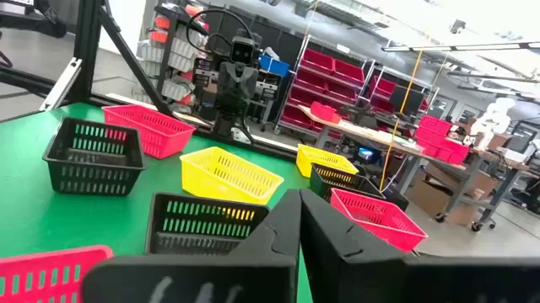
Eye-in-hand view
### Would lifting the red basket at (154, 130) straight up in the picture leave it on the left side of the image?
Yes.

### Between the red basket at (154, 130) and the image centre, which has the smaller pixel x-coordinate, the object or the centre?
The object.

